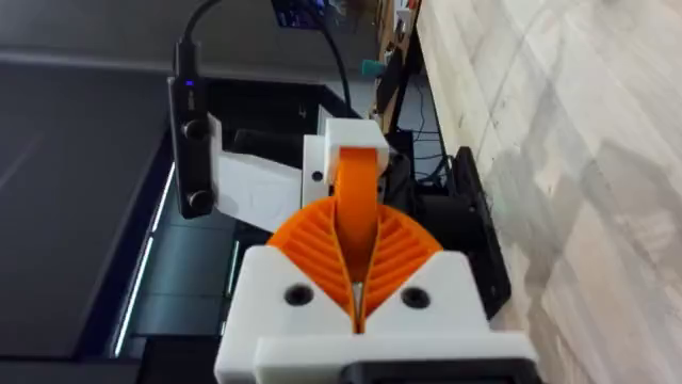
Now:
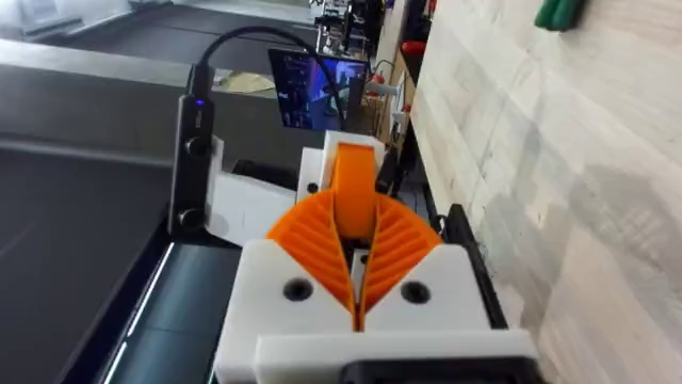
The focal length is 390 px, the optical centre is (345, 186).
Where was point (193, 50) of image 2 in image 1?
out of view
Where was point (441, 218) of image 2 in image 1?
[449, 158]
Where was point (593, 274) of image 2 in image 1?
[595, 260]
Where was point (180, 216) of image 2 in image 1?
[189, 198]
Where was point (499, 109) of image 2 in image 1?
[515, 53]
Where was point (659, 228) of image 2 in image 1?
[667, 240]
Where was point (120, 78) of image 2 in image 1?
out of view
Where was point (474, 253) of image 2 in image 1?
[481, 206]
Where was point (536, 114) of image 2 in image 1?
[554, 73]
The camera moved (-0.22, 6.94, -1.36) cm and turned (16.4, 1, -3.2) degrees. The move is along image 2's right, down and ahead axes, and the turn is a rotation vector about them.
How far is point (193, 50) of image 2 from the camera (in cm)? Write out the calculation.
In image 1: out of view, so can't triangulate
Depth ≈ 351.5 cm
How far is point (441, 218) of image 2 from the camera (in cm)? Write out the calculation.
In image 1: (449, 158)
Lens distortion: small
Without the rotation = (449, 158) rotated by (-16.4, -1, 3.2) degrees = (442, 277)
Parallax in y = 277 − 218 = 59 px
Pixels from centre = 277 − 186 = 91 px
Depth = (focal length × move down − pixels from centre × move ahead) / parallax = (390 × 6.94 − 91 × (-1.36)) / 59 = (2706.6 − (-123.76)) / 59 = 2830.36 / 59 = 48.0 cm
